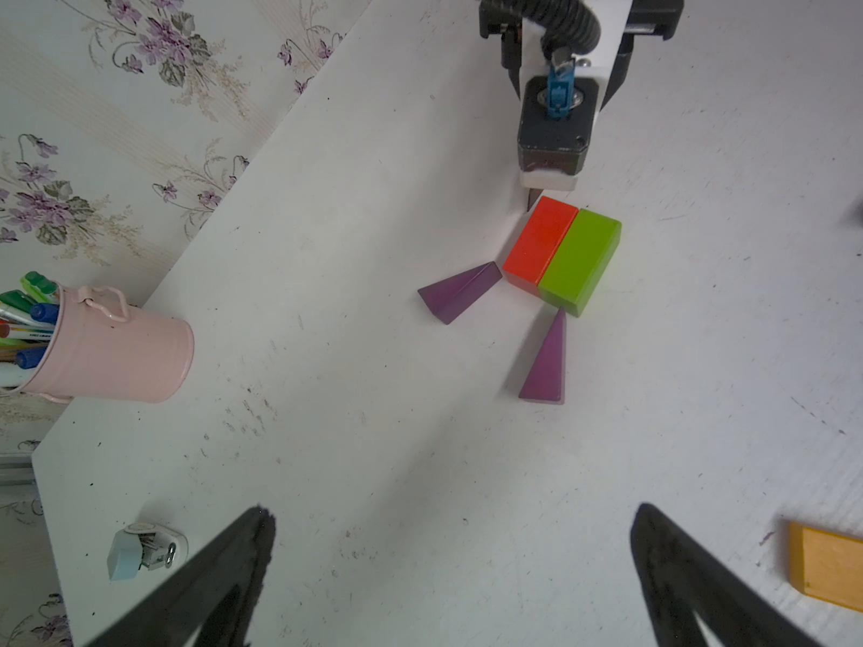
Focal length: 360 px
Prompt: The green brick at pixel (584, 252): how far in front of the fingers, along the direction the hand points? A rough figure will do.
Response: 0.17 m ahead.

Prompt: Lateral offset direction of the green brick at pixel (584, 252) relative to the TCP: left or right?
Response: I'm going with right.

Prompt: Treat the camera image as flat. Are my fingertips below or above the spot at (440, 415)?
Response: The fingertips appear below the spot at (440, 415) in the camera image.

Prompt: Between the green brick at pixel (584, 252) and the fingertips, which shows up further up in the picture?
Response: In the picture, the green brick at pixel (584, 252) appears further up.

